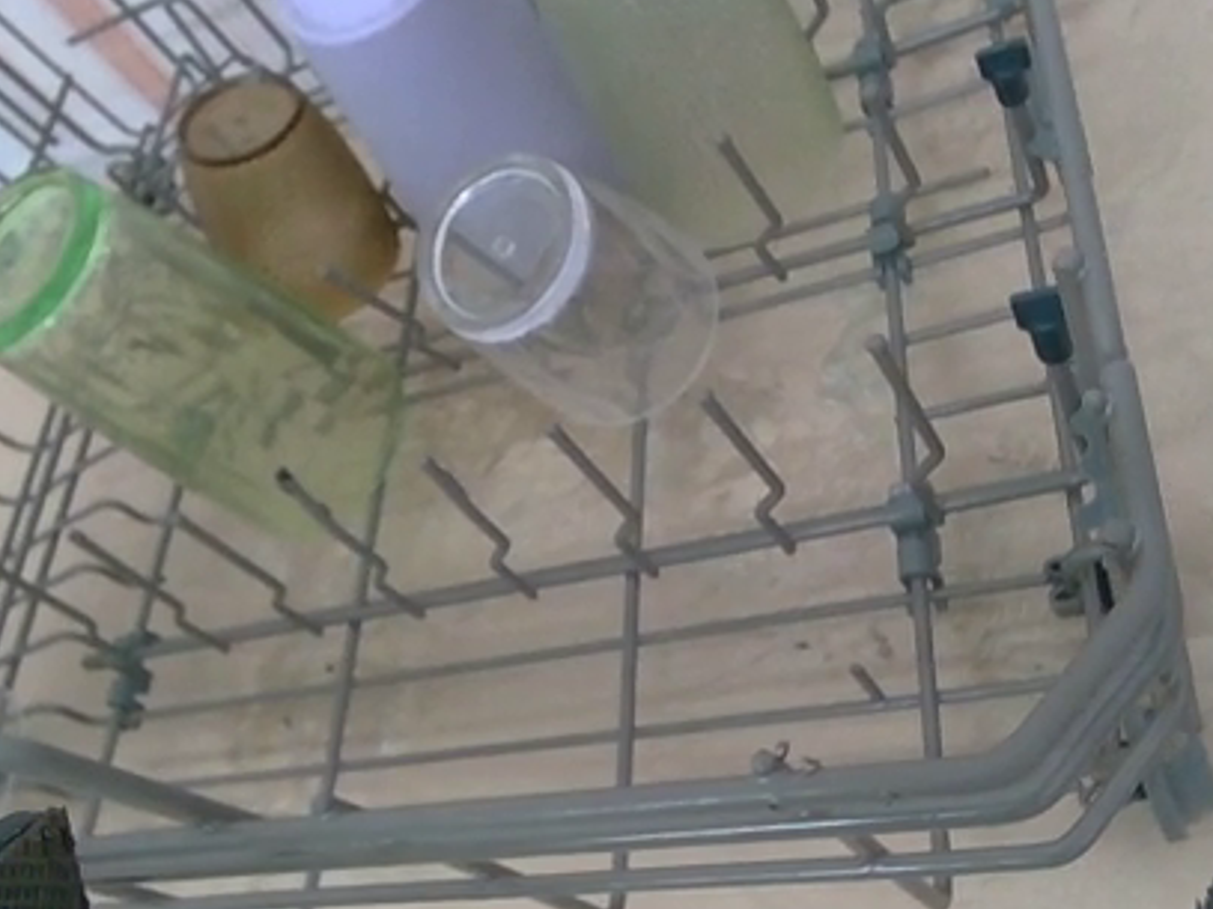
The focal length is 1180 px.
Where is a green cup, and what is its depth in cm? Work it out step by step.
Position in the image: (174, 350)
Edges: (120, 445), (232, 269)
Apparent size = sqrt((232 - 120)^2 + (445 - 269)^2) = 209 px
Actual size ≈ 6.7 cm
Distance = focal length * actual size / apparent size = 1180 * 6.7 / 209 = 37.8 cm
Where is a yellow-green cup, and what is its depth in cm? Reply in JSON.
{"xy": [681, 31], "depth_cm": 33.5}
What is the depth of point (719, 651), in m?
0.379
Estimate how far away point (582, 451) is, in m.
0.442
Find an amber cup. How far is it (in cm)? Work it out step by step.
Position in the image: (293, 183)
Edges: (206, 91), (359, 304)
Apparent size = sqrt((359 - 206)^2 + (304 - 91)^2) = 262 px
Actual size ≈ 9.6 cm
Distance = focal length * actual size / apparent size = 1180 * 9.6 / 262 = 43.2 cm
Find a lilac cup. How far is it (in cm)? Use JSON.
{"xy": [430, 31], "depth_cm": 34.3}
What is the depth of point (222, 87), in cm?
44.2
